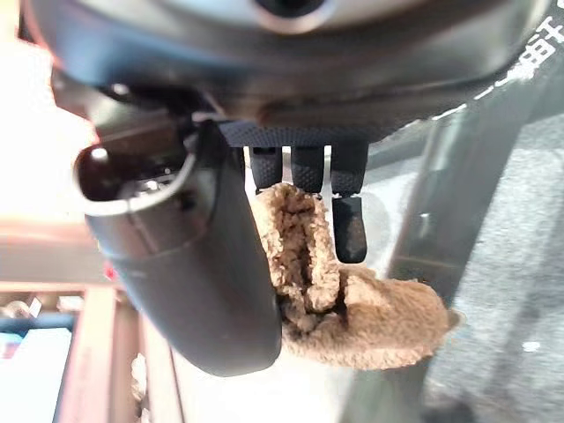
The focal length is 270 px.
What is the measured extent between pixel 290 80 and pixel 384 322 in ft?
0.265

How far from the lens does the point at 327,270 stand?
0.088 metres

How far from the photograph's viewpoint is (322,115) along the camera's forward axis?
59 mm

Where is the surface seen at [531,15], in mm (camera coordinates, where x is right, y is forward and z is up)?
(43, 44, 35)

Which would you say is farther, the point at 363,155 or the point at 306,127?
the point at 363,155

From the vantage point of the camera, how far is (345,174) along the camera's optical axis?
4.84 inches

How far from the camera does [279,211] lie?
0.098 meters

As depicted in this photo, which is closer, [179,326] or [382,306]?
[179,326]

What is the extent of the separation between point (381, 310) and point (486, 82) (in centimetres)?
7.1

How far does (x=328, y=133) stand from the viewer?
74 millimetres

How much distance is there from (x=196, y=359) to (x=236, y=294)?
0.027m

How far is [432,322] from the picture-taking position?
0.098 metres

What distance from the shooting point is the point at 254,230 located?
0.073 meters

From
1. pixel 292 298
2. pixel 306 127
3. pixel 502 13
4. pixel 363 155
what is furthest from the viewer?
pixel 363 155

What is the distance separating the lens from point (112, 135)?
0.174 feet

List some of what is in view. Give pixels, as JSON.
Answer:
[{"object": "fabric", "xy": [352, 317]}]

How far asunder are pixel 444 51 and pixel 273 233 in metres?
0.067

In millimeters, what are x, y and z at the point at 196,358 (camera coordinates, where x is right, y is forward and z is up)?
(-25, 78, -41)
